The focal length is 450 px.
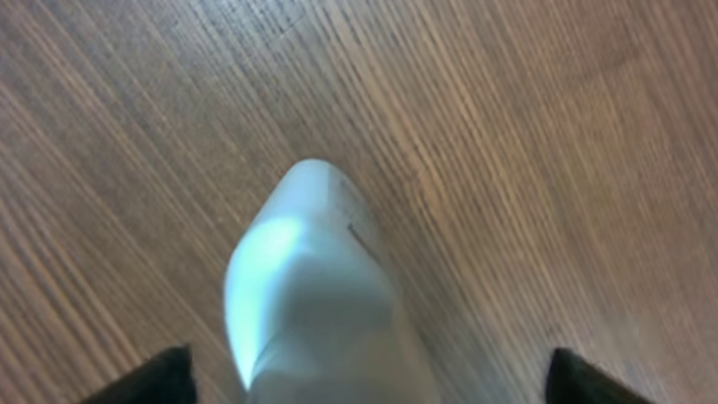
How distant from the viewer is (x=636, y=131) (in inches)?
6.95

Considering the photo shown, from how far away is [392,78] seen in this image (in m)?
0.166

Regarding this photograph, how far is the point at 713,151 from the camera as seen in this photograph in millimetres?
181

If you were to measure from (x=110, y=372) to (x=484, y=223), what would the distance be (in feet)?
0.527

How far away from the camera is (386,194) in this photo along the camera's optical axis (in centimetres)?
17.4

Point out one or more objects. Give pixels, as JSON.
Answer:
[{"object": "bottle", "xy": [322, 307]}]

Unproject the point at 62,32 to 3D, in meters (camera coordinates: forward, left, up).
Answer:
(0.156, 0.100, 0.057)

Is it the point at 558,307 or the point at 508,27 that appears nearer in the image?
the point at 508,27

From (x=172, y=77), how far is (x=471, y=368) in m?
0.165

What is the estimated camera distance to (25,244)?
169mm

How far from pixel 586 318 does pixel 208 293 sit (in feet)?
0.519

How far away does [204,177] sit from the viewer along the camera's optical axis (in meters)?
0.168

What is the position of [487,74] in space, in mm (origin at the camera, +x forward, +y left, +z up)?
(168, -48, 48)

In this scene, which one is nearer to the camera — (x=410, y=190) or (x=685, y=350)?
(x=410, y=190)

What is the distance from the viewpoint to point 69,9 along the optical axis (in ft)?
0.506

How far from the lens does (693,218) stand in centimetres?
18.6

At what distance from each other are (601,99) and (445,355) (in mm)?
121
